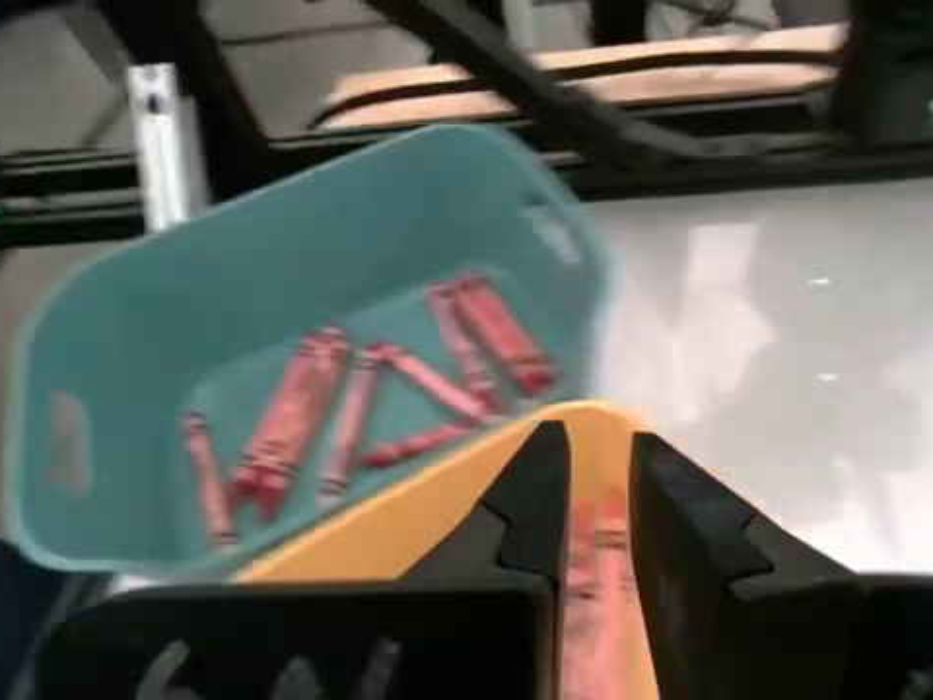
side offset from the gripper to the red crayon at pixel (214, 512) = left 14.0 centimetres
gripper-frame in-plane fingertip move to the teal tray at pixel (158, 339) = left 17.8 centimetres / down 3.6 centimetres
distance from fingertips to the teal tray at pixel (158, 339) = 24.4 centimetres
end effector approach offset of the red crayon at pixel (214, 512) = 11.6 centimetres
